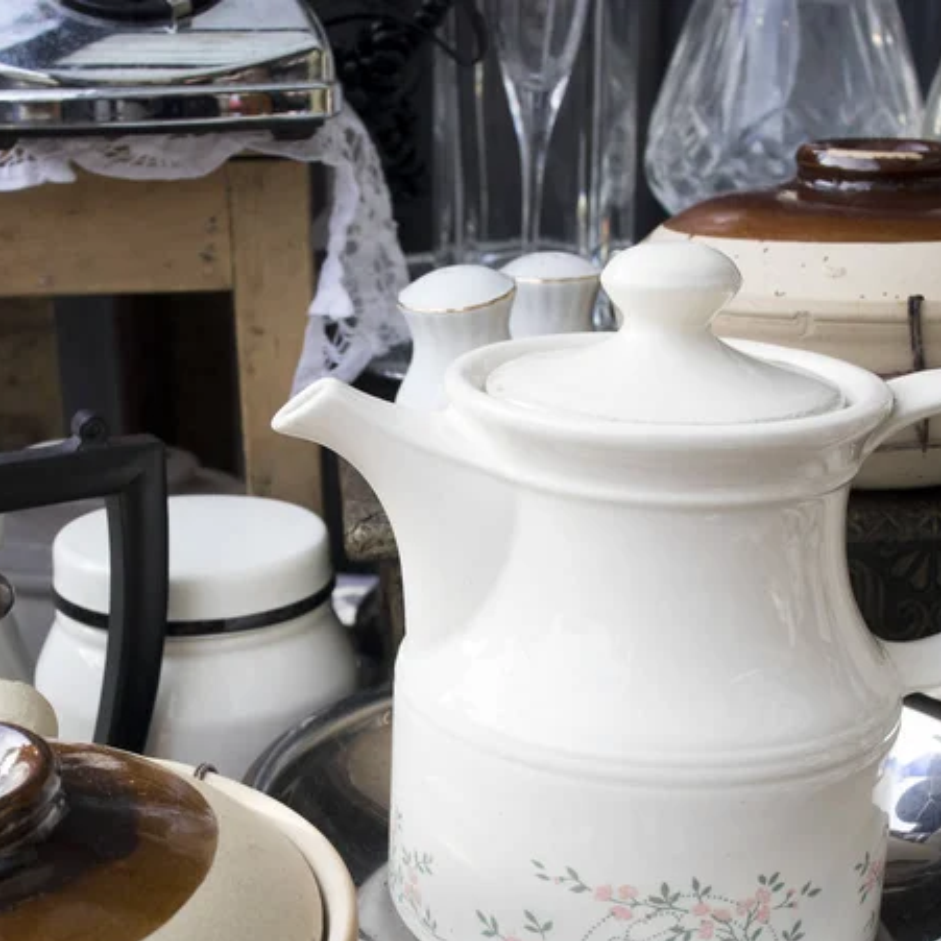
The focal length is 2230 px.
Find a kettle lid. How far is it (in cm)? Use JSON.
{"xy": [662, 353], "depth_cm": 67.1}
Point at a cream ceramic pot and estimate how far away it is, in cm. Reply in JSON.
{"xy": [662, 645], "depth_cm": 65.9}
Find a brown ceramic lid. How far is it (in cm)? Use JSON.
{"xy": [866, 199], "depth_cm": 87.2}
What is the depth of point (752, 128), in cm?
117.7
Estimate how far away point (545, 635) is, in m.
0.671
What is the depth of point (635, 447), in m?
0.633
